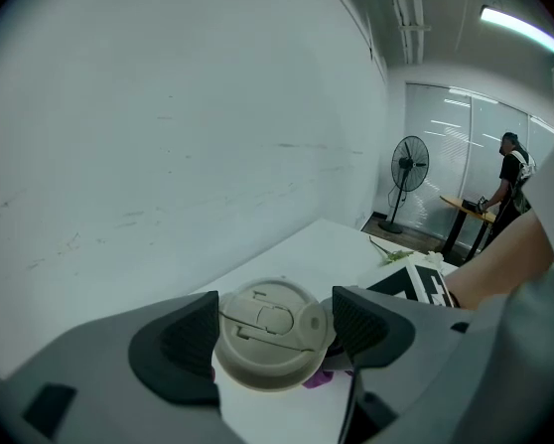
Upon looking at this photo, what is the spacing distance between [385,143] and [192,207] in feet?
8.288

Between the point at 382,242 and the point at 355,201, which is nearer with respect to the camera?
the point at 382,242

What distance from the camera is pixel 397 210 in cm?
200.3

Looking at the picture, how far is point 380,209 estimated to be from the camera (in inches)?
82.56

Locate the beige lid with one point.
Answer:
(273, 327)

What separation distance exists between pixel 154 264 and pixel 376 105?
2.022 meters

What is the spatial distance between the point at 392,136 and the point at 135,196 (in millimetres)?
2687

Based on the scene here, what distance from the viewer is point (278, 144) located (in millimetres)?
421

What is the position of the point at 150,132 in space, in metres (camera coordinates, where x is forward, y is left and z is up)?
(0.193, 0.225, 0.160)

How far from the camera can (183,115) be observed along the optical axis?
223mm

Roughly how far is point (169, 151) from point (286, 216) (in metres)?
0.413

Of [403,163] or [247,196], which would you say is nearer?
[247,196]

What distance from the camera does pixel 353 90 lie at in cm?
69.0

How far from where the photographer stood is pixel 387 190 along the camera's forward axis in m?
1.939

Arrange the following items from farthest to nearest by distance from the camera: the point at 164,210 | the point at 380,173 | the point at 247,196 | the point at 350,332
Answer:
the point at 380,173 → the point at 247,196 → the point at 164,210 → the point at 350,332

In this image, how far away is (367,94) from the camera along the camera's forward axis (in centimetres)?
88.9

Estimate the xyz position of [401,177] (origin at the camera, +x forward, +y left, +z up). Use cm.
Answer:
(160.1, -163.2, 57.7)

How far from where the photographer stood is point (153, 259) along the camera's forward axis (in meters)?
0.258
